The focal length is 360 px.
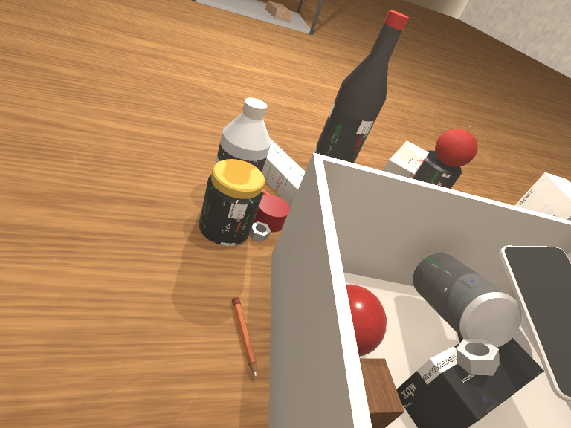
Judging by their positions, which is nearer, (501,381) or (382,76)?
(501,381)

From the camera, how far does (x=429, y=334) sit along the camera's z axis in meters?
0.483

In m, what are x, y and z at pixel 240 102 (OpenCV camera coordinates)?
(-0.106, -0.265, 0.856)

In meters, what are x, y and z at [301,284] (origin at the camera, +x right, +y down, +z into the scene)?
(0.015, 0.066, 0.339)

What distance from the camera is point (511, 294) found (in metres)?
0.562

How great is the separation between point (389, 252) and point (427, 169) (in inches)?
7.98

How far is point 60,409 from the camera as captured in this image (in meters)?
0.300

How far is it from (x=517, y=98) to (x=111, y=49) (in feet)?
6.428

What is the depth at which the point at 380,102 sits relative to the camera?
0.571 metres

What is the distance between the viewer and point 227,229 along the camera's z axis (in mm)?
468

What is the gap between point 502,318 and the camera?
1.225ft

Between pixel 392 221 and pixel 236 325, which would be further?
pixel 392 221

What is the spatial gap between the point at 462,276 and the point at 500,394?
118mm

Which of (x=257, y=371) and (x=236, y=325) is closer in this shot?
(x=257, y=371)

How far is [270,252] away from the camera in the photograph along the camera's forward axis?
1.680 feet

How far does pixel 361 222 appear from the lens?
1.515 ft

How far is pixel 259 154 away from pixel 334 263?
0.823 ft
